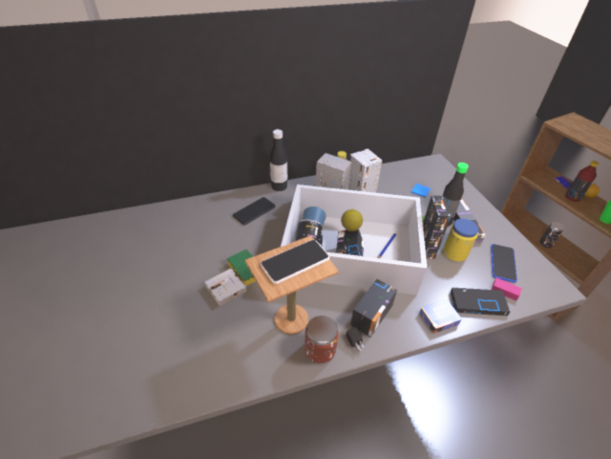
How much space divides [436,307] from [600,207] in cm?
131.2

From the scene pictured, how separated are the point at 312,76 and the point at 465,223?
2.284 feet

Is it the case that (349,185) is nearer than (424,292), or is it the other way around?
(424,292)

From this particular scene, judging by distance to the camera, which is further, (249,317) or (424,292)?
(424,292)

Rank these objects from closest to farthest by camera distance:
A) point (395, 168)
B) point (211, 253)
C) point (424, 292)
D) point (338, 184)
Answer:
point (424, 292) < point (211, 253) < point (338, 184) < point (395, 168)

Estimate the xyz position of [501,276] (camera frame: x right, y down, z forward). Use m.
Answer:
(0.590, 0.142, 1.179)

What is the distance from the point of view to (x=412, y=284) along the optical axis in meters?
1.10

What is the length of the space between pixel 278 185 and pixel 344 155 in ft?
0.87

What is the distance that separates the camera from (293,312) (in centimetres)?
102.3

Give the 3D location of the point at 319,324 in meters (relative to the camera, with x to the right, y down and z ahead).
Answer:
(0.033, 0.228, 0.940)

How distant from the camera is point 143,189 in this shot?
4.694ft

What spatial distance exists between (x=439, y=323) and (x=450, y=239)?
11.27 inches

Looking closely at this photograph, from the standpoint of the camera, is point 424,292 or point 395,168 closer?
point 424,292

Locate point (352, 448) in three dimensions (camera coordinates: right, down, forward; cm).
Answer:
(19.6, 90.8, 162.6)

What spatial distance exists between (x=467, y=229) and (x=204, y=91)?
92.1cm

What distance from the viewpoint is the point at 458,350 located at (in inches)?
77.20

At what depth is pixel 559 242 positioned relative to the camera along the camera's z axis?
2086mm

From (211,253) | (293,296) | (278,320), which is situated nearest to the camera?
(293,296)

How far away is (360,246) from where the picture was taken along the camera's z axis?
1.19m

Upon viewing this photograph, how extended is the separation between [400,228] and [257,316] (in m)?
0.58

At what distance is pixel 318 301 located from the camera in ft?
3.64

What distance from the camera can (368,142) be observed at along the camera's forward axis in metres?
1.60

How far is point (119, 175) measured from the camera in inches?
53.70
